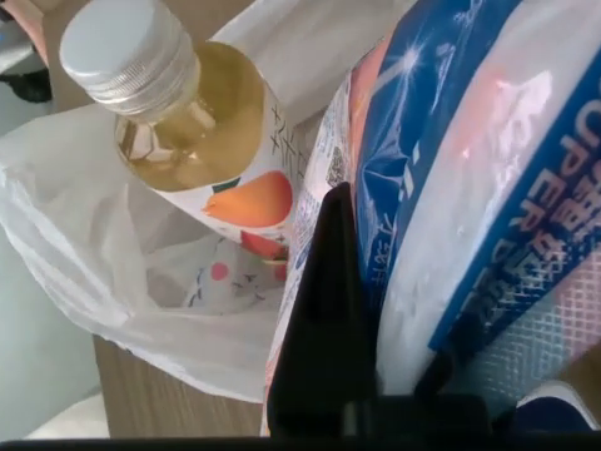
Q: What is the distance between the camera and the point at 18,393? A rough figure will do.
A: Looks like 1.29 m.
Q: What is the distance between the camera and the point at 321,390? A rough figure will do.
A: Looks like 0.07 m.
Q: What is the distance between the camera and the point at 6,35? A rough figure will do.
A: Looks like 1.43 m.
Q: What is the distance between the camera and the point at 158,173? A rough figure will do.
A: Looks like 0.16 m.
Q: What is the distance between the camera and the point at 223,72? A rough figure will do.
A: Looks like 0.15 m.
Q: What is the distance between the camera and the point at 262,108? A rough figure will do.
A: Looks like 0.16 m.
